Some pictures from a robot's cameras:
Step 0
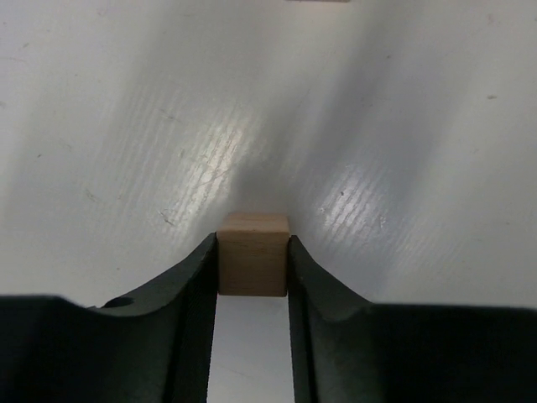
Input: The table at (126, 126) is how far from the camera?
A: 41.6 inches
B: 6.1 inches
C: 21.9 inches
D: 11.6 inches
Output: B
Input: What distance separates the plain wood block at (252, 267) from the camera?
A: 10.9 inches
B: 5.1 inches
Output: B
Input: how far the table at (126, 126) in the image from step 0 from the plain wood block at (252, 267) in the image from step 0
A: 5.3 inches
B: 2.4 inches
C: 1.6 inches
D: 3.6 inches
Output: D
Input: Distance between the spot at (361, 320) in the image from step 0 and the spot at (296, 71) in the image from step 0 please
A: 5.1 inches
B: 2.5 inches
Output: A
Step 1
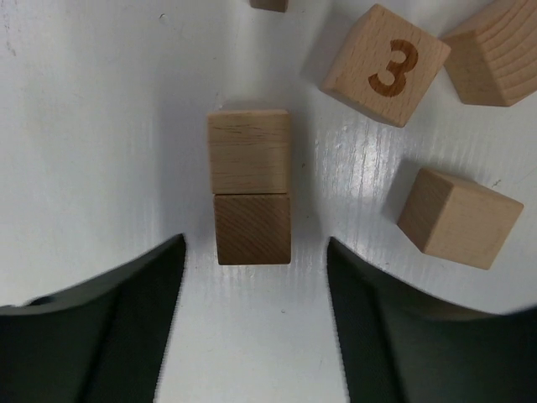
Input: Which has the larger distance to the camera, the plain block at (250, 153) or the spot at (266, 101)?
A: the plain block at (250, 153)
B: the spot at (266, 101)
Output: B
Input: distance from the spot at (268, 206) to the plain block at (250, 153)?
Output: 0.8 inches
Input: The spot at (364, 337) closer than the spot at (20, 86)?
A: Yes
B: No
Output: A
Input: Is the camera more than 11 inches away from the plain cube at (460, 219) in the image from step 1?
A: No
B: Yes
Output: A
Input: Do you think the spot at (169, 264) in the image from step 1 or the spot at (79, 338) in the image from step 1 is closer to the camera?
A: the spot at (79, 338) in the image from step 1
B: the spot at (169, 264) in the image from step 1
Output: A
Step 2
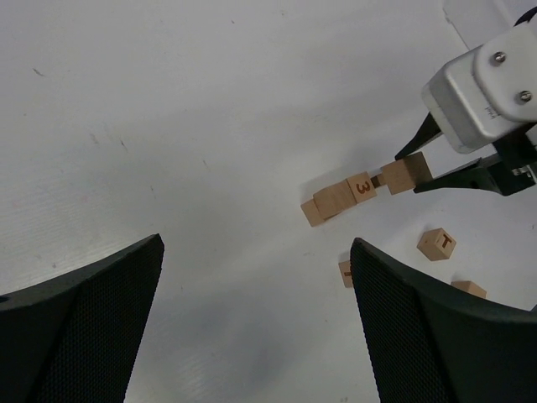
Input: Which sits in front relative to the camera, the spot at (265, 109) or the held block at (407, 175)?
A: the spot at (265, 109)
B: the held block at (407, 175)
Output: B
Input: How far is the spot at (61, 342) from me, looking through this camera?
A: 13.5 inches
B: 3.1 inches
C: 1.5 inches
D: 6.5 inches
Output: B
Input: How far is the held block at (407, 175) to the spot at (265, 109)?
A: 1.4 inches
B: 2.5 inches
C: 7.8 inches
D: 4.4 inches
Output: C
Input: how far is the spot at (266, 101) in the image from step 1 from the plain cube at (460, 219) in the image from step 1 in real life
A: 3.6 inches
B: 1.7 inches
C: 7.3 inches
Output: A
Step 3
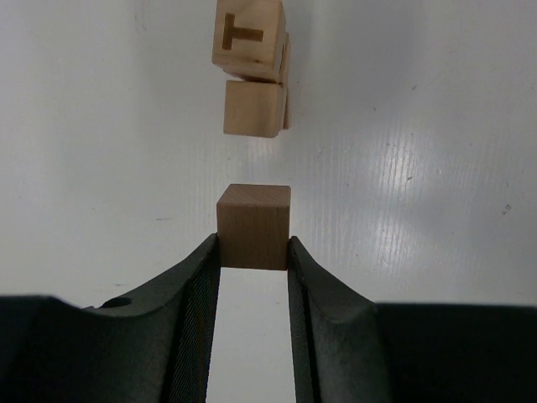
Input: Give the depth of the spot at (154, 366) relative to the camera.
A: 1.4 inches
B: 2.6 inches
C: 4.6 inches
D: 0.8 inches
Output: B
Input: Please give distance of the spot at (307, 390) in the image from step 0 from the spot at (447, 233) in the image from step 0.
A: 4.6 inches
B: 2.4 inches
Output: A
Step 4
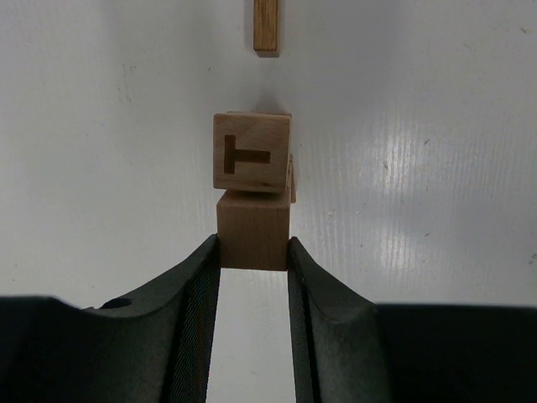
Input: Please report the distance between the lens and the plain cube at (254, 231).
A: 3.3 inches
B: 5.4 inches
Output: B
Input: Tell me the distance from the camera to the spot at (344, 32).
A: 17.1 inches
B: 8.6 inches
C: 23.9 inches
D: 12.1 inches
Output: B
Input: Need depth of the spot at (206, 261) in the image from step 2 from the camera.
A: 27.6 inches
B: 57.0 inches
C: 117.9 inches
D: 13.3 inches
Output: D
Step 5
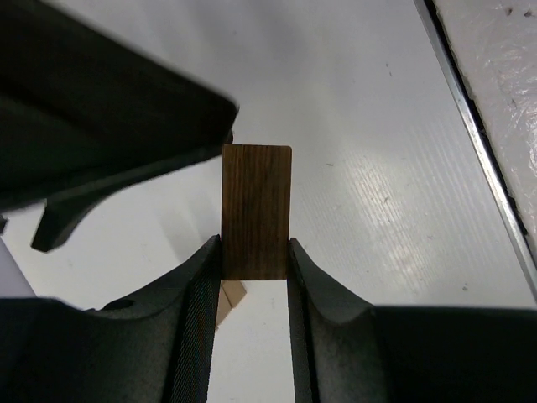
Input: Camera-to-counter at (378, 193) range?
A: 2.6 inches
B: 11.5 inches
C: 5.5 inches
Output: B
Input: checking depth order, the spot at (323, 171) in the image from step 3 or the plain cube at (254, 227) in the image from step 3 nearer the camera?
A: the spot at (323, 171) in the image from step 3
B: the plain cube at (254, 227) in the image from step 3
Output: B
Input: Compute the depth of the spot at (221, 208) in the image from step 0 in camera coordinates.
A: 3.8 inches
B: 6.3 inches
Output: B
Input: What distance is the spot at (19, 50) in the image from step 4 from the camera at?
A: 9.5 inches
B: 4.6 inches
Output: A
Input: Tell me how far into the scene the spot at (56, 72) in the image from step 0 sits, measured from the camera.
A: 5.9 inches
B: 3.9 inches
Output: A
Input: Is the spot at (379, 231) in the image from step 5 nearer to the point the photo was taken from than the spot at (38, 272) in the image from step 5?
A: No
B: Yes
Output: B
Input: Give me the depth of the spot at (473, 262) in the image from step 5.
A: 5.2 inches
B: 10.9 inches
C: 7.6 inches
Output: B
